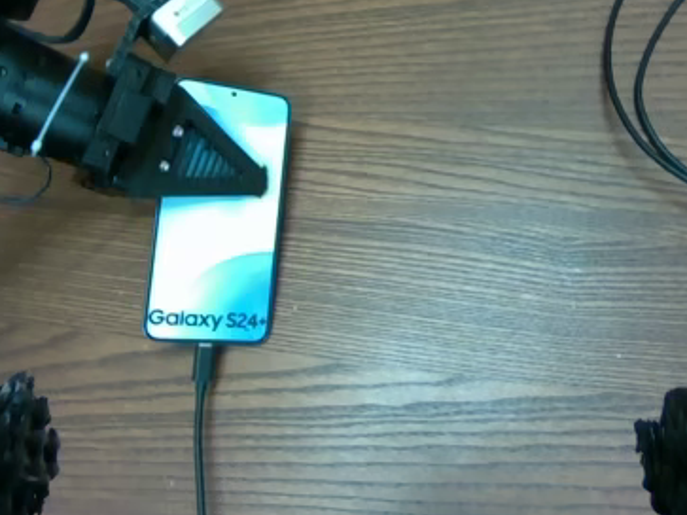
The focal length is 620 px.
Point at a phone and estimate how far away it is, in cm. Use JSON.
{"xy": [212, 269], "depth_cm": 37.8}
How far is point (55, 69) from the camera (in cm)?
31.5
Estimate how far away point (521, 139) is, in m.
0.41
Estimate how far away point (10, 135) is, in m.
0.31
